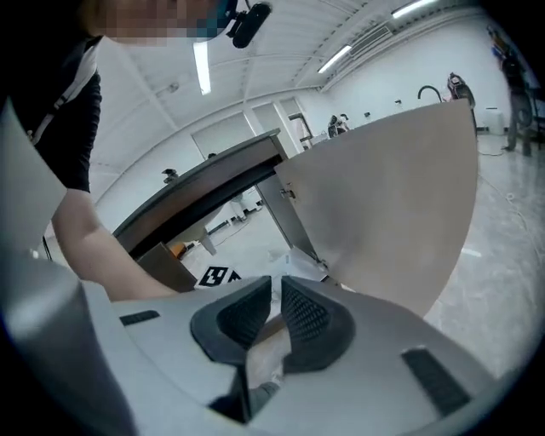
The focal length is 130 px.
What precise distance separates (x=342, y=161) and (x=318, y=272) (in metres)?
0.50

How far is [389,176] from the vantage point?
0.12m

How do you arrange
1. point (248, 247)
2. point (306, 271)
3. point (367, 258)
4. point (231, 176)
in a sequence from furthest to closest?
point (248, 247), point (306, 271), point (231, 176), point (367, 258)

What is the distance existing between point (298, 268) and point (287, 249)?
586 millimetres

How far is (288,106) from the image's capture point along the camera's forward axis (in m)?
3.48

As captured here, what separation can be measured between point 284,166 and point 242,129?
3745 mm

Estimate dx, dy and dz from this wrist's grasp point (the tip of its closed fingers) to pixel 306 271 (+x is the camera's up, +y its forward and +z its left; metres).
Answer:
(-0.224, 0.457, -0.150)

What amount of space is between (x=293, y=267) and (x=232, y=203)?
2354mm

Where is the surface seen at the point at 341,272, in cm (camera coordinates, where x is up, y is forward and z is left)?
(-18.5, 35.1, -20.2)

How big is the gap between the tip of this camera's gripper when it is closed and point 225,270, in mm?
192

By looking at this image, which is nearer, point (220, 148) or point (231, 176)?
point (231, 176)

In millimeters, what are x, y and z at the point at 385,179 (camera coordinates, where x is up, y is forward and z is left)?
(40, 127, -133)

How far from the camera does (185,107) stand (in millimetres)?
2014

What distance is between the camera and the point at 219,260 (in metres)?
1.64

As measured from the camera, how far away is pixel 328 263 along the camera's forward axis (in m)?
0.40

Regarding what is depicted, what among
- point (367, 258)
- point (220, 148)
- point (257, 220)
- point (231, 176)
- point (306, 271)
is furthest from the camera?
point (220, 148)

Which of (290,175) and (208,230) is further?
(208,230)

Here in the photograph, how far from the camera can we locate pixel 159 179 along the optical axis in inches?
99.43

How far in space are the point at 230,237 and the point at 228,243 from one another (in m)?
0.26

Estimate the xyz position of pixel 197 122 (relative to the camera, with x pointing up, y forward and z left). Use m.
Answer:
(2.346, 2.624, 2.038)

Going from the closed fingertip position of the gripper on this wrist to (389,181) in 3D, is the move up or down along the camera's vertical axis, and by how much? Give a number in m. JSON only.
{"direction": "up", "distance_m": 0.090}

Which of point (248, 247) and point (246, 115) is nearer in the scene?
point (248, 247)

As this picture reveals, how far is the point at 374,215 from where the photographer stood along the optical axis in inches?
6.56

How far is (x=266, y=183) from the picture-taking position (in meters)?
0.58

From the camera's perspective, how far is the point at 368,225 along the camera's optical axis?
0.19 m

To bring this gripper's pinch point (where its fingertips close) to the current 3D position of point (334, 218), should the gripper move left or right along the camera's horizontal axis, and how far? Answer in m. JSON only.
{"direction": "right", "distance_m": 0.127}

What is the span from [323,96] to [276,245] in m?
5.47
